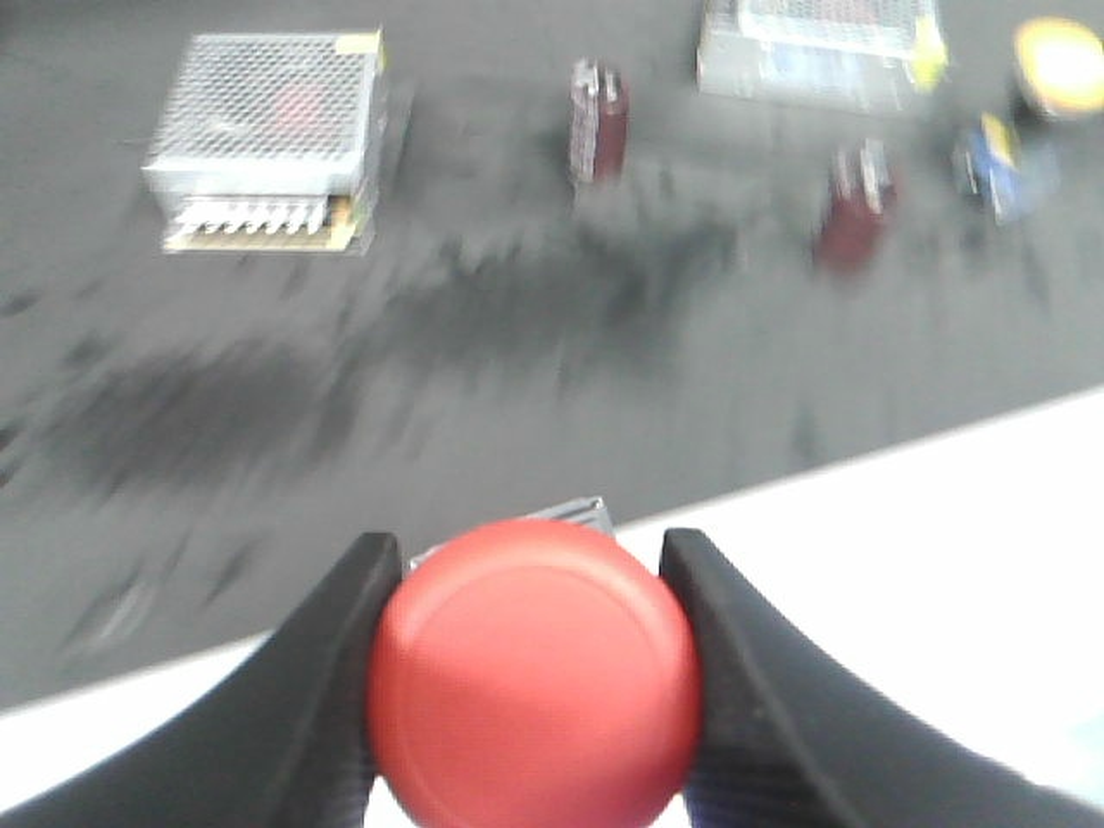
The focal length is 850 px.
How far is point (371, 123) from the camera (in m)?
0.440
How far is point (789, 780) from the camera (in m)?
0.068
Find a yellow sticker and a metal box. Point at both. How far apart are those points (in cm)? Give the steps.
Yellow sticker: at (351, 43), depth ~ 46.1 cm
Metal box: at (868, 56), depth ~ 46.7 cm
Gap in the image plane ~ 28.1 cm
Depth gap = 46.7 - 46.1 = 0.6 cm
Total distance = sqrt(gap in the image plane**2 + depth gap**2) = sqrt(28.1**2 + 0.6**2) = 28.1 cm
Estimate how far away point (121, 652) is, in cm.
30.4
